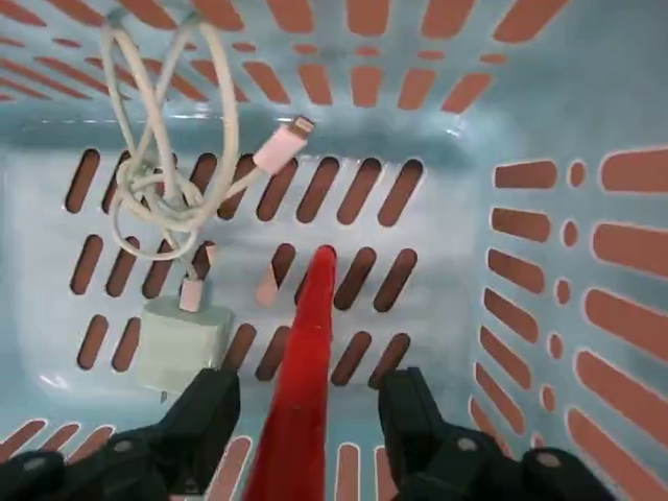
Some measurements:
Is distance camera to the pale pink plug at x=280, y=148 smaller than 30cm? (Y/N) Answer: Y
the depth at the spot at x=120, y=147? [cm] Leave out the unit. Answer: 21.7
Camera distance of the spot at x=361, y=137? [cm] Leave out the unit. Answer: 20.9
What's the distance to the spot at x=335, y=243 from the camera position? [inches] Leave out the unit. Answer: 8.6
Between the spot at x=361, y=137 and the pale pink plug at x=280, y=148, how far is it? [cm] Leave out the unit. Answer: 9.3
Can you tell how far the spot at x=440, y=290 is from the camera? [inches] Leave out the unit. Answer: 8.6
